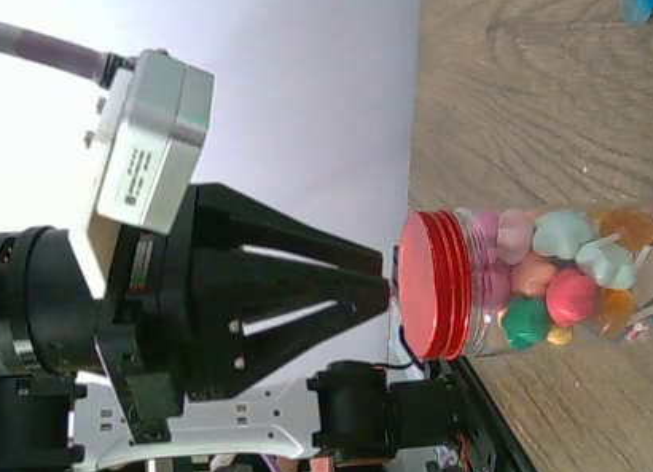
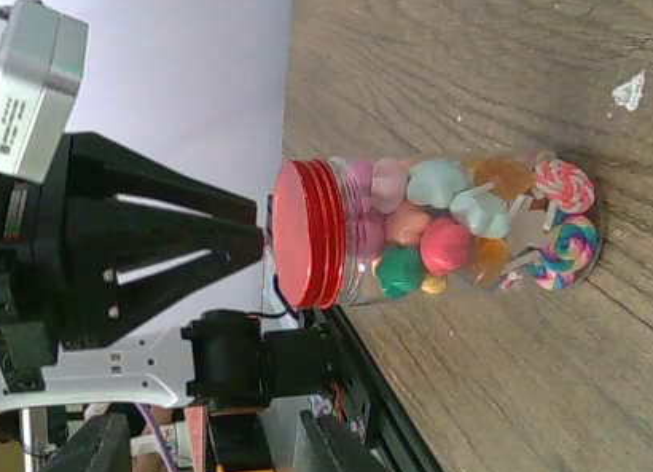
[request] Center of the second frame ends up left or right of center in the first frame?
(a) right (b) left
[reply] (a)
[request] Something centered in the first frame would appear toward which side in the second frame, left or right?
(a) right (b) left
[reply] (b)
